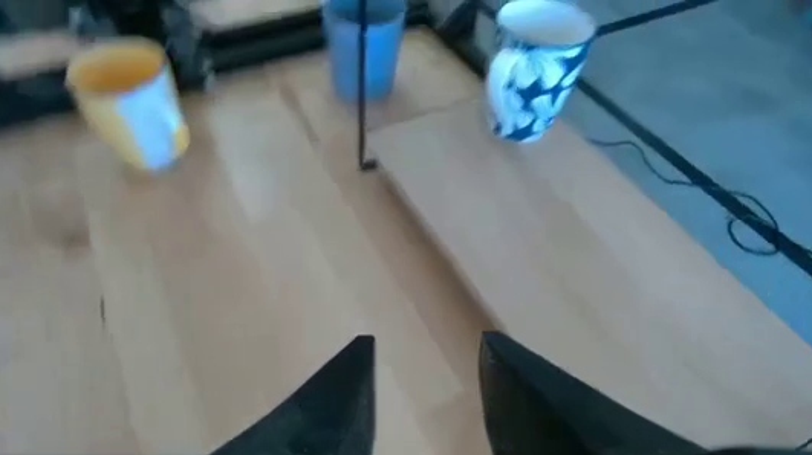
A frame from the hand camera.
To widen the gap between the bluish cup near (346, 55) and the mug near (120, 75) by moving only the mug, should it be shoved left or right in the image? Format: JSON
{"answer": "left"}
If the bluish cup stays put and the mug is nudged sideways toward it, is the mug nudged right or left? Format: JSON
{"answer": "right"}
